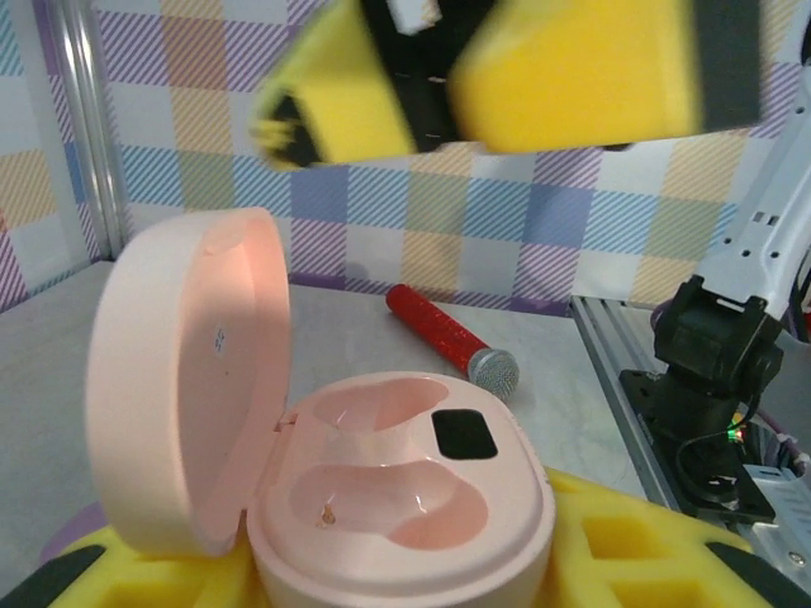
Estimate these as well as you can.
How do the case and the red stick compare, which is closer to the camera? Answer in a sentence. It looks like the case is nearer.
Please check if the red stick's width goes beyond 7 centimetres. no
